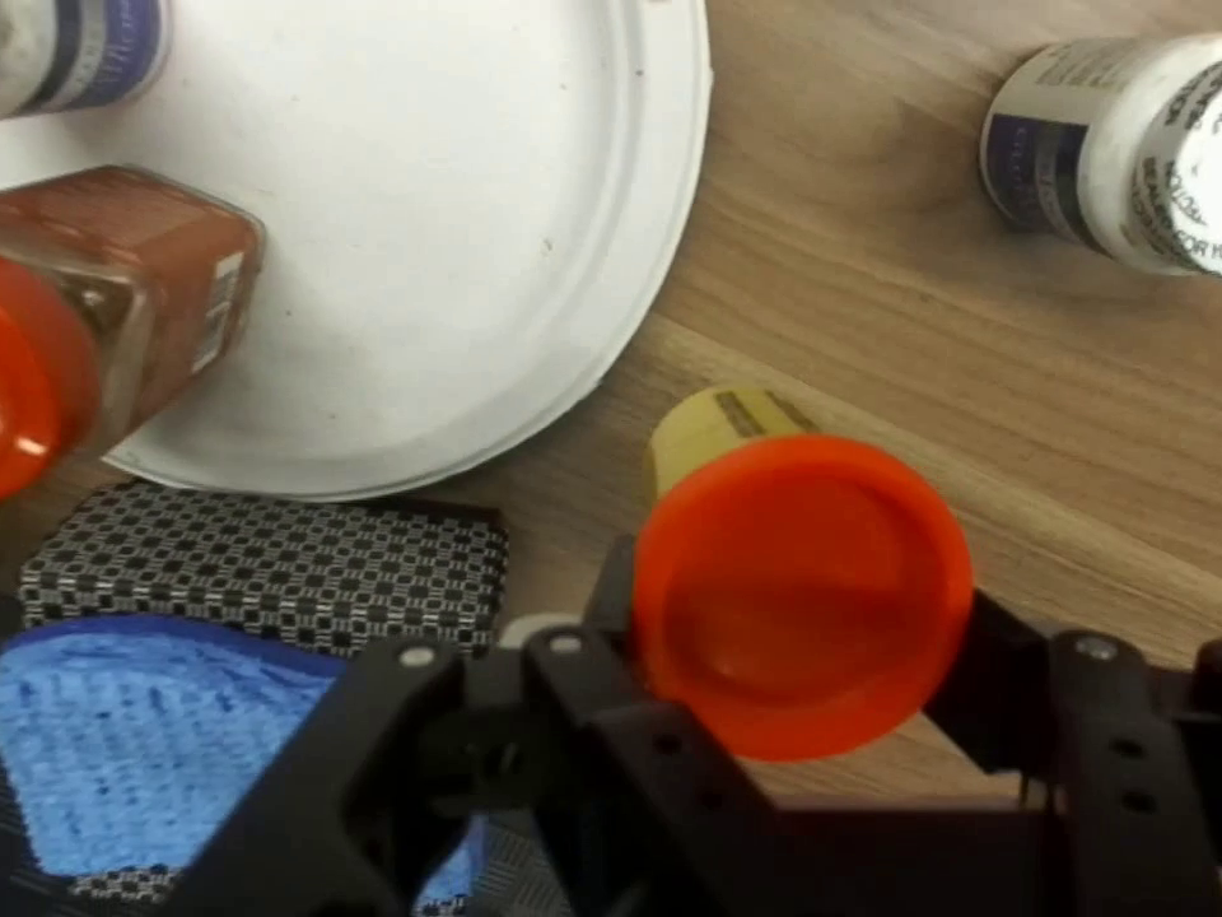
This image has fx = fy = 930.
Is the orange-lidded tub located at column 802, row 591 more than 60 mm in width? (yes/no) no
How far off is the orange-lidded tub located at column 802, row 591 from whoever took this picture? 139 mm
